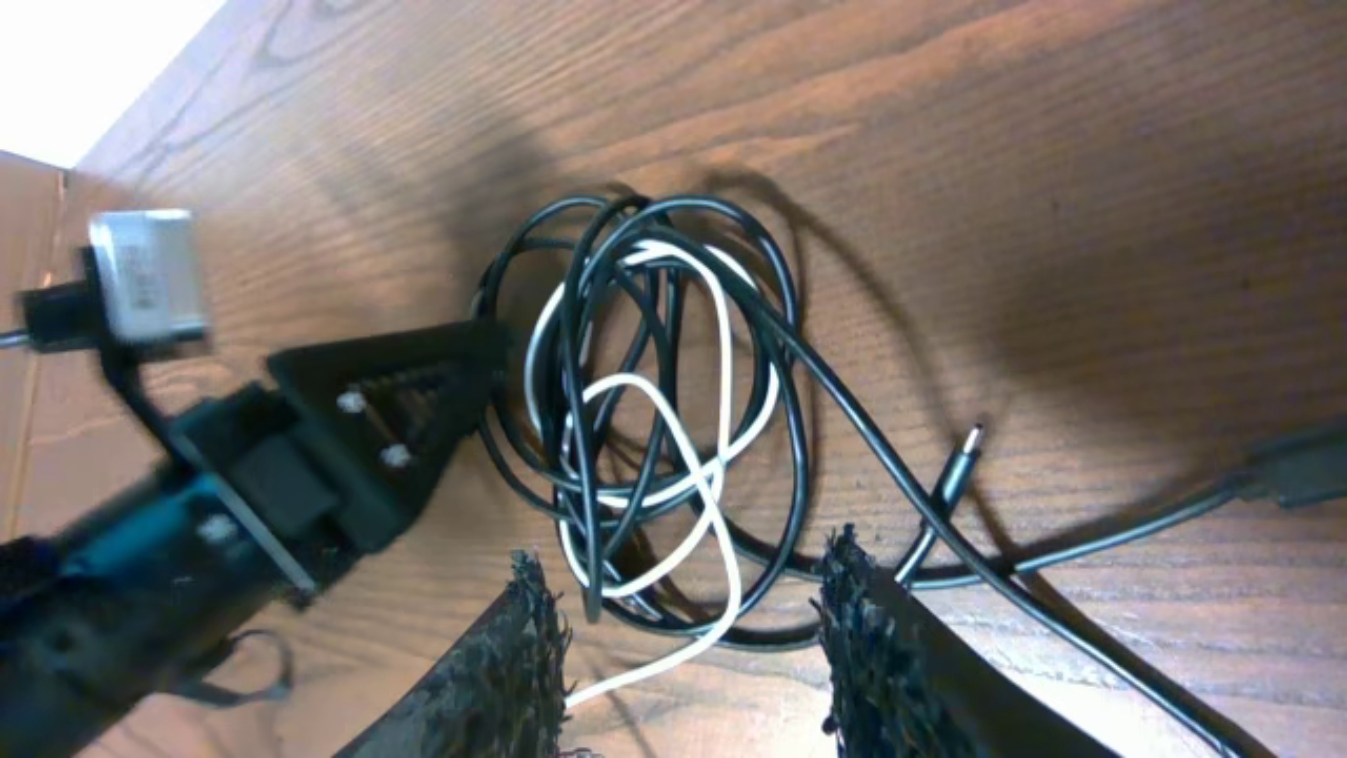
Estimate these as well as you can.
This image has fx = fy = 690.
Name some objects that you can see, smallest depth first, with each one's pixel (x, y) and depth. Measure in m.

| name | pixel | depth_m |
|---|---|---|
| black cable | [954, 479] | 0.185 |
| white cable | [712, 514] | 0.204 |
| white cable | [649, 249] | 0.231 |
| black cable | [573, 439] | 0.259 |

